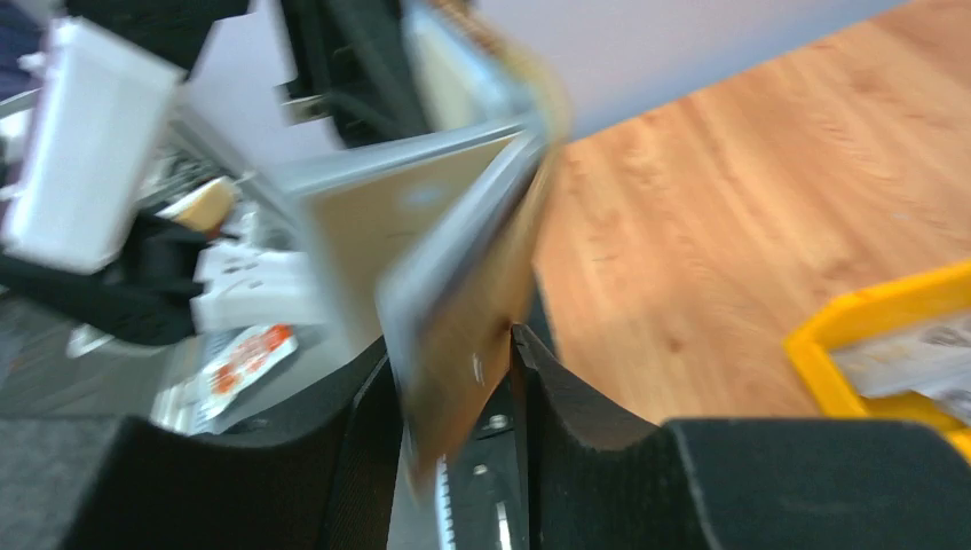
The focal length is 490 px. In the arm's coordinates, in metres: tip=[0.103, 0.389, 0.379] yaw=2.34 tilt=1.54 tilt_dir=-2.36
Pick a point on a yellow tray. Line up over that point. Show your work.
Yellow tray: pixel (891, 306)
Spot straight below the gripper: (630, 542)
Offset right in the picture ≈ 0.236 m
Offset up in the picture ≈ 0.139 m
Picture right, in the arm's axes = (cos(yaw), sin(yaw)) = (cos(2.34), sin(2.34)) = (-0.696, 0.718)
Picture up, in the arm's axes = (-sin(yaw), cos(yaw)) = (-0.718, -0.696)
Move = offset right * picture right + offset up * picture up = 0.236 * (-0.696, 0.718) + 0.139 * (-0.718, -0.696) = (-0.264, 0.073) m
Target = tip + move = (0.103, 0.389) + (-0.264, 0.073) = (-0.161, 0.462) m
Distance to move = sqrt((-0.264)^2 + 0.073^2) = 0.274 m
Lined up to begin with (within 0.02 m)? 0.274 >= 0.02, so no
